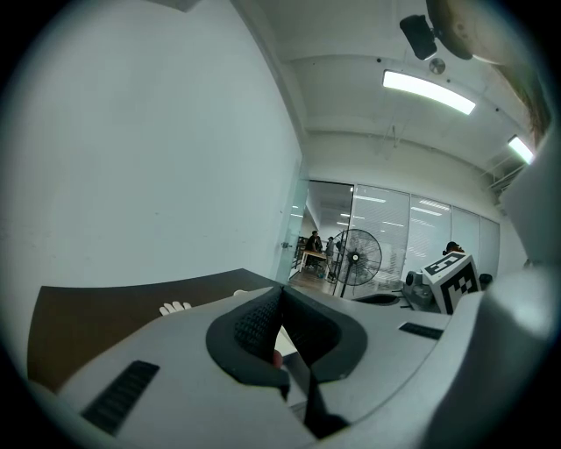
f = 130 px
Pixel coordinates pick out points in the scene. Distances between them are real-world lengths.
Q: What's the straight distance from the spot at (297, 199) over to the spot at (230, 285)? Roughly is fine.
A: Around 1.8 m
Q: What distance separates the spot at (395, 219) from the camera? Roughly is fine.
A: Around 2.2 m
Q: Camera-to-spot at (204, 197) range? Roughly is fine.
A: Around 0.7 m
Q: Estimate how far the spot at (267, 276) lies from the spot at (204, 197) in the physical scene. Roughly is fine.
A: Around 1.5 m
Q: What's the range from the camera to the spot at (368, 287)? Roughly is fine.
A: Around 2.3 m
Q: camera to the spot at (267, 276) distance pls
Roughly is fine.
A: Around 1.8 m
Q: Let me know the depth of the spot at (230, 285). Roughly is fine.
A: Around 0.8 m
